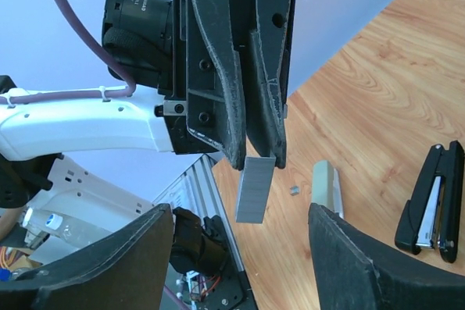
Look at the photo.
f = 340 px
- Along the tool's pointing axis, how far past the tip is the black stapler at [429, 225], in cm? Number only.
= 12.4
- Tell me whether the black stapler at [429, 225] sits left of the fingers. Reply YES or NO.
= NO
